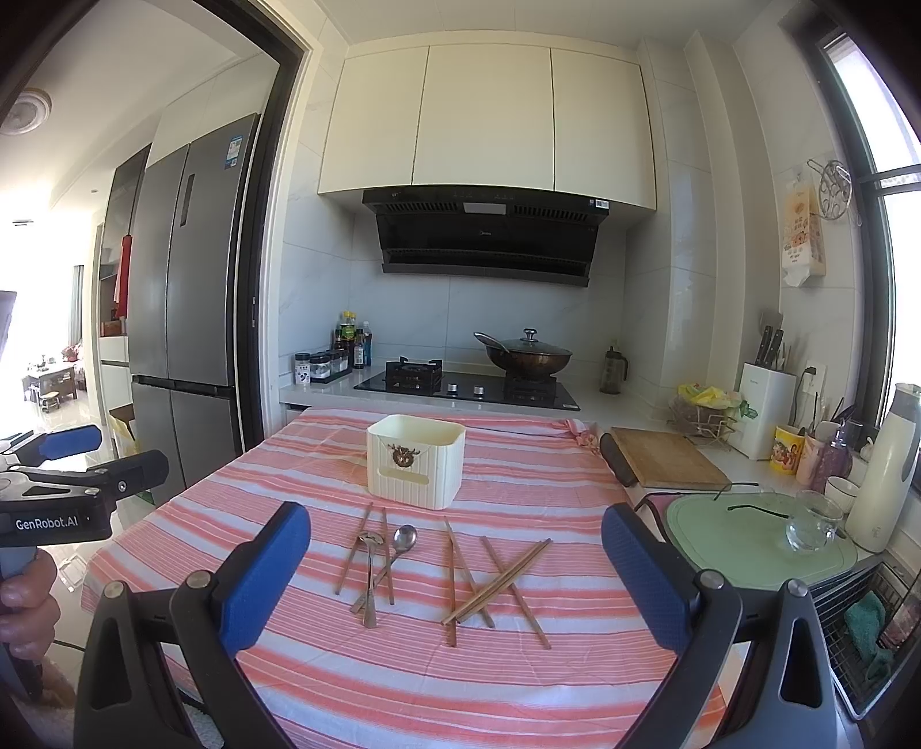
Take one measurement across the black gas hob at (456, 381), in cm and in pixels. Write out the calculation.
True size ≈ 69.7 cm
Opposite edges: (381, 373), (569, 393)
Size in the image = sqrt((569 - 381)^2 + (393 - 373)^2) = 189 px
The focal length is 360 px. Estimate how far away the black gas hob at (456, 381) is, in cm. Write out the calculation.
Depth = focal length * true size / size in the image = 360 * 69.7 / 189 = 132.8 cm
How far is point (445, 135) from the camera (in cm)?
100.9
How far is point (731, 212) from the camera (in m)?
0.74
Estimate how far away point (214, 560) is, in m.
0.38
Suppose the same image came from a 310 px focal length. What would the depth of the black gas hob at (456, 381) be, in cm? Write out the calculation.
Depth = focal length * true size / size in the image = 310 * 69.7 / 189 = 114.3 cm
